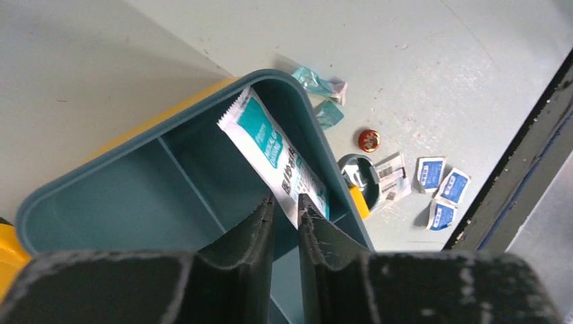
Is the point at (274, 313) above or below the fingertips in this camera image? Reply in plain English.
In the camera image, the point at (274, 313) is below the fingertips.
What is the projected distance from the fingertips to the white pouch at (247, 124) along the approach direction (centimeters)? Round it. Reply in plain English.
Depth-wise, along the approach, the white pouch at (247, 124) lies in front of the fingers by 2 cm.
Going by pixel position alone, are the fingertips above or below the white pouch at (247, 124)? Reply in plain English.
The fingertips appear below the white pouch at (247, 124) in the picture.
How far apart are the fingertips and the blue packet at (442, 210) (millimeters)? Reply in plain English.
From the fingertips, the distance to the blue packet at (442, 210) comes to 337 mm.
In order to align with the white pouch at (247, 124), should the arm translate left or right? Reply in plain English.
With respect to the fingers, the white pouch at (247, 124) is located on the left.
